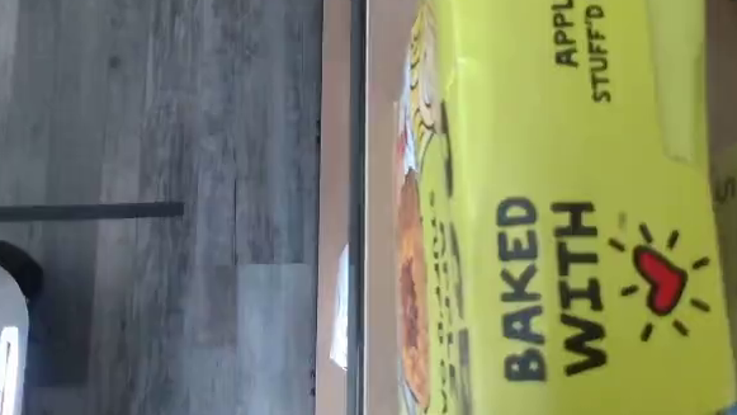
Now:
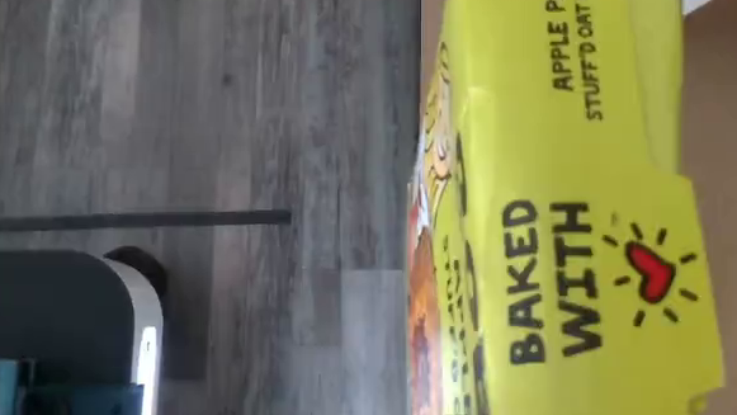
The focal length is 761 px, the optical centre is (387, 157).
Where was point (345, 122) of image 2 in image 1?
[243, 109]
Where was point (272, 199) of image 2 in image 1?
[163, 191]
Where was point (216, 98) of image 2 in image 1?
[102, 82]
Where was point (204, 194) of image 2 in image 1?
[88, 187]
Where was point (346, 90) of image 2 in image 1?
[245, 76]
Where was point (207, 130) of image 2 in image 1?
[91, 116]
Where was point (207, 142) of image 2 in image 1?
[91, 130]
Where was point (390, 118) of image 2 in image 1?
[291, 106]
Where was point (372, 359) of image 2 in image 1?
[269, 358]
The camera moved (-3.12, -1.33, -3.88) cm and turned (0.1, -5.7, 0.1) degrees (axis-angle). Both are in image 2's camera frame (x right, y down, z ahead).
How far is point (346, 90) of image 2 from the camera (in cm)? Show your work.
In image 1: (245, 76)
Lens distortion: small
Without the rotation = (245, 76) rotated by (-0.1, 5.7, -0.1) degrees = (322, 79)
Parallax in x = 322 − 346 = -24 px
Pixels from centre = 322 − 387 = -65 px
Depth = (focal length × move right − pixels from centre × move ahead) ÷ parallax = (761 × (-3.12) − (-65) × (-3.88)) ÷ (-24) = (-2374.32 − 252.2) ÷ (-24) = -2626.52 ÷ (-24) = 109.4 cm
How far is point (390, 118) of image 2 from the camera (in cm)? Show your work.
In image 1: (291, 106)
Lens distortion: small
Without the rotation = (291, 106) rotated by (-0.1, 5.7, -0.1) degrees = (367, 108)
Parallax in x = 367 − 390 = -23 px
Pixels from centre = 367 − 387 = -20 px
Depth = (focal length × move right − pixels from centre × move ahead) ÷ parallax = (761 × (-3.12) − (-20) × (-3.88)) ÷ (-23) = (-2374.32 − 77.6) ÷ (-23) = -2451.92 ÷ (-23) = 106.6 cm
